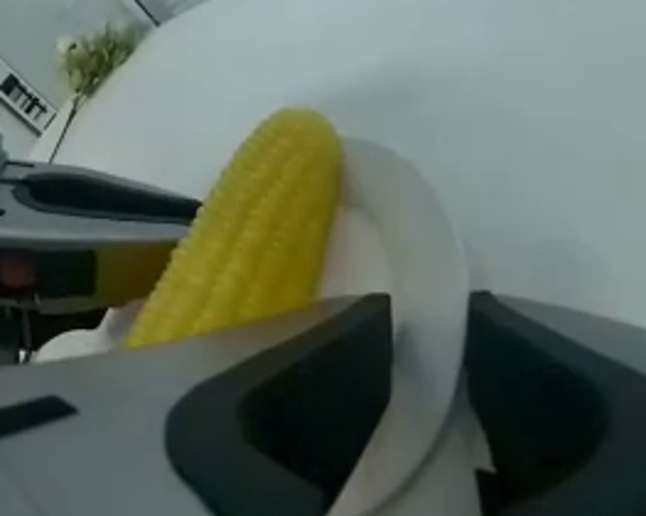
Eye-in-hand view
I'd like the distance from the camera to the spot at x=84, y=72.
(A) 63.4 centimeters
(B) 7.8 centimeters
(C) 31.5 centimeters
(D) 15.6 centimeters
A
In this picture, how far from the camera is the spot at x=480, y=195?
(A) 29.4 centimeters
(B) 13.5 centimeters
B
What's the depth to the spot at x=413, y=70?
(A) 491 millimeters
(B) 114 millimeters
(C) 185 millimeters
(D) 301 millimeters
C
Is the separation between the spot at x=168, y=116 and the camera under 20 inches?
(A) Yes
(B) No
A
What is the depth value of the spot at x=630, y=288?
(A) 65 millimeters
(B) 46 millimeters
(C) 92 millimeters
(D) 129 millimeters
C
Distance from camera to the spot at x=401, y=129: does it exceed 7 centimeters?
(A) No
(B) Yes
B
